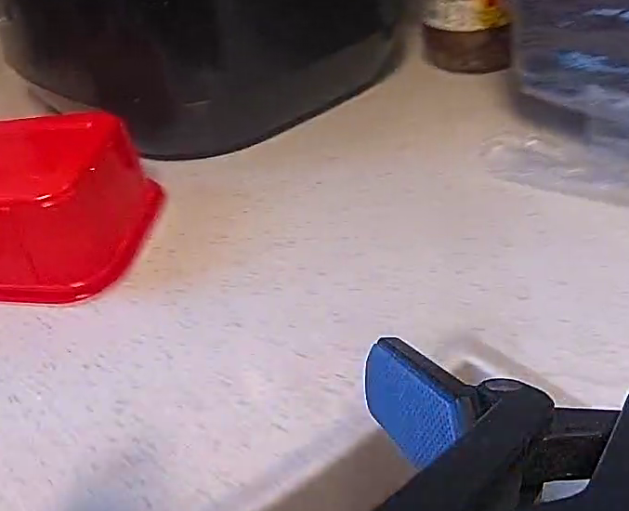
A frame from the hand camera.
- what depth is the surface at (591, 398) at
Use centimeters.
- 25.6 cm
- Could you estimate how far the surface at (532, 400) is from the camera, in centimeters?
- 9.7 cm
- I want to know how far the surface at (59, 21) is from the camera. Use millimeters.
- 386 mm
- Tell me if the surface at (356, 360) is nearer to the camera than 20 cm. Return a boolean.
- false
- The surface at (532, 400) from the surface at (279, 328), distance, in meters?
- 0.224 m
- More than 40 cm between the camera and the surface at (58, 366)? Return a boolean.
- false
